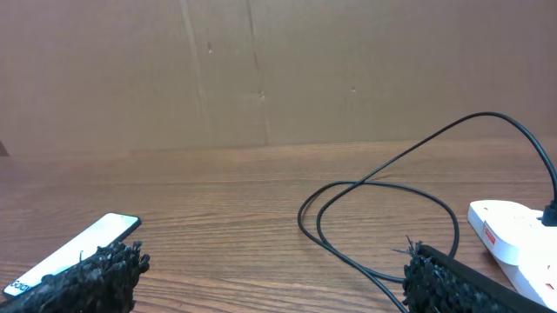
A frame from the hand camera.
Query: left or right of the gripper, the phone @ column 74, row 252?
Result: left
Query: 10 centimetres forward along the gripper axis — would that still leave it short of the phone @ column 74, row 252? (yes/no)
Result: yes
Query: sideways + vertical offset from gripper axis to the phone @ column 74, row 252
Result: 27.8 centimetres left, 21.0 centimetres down
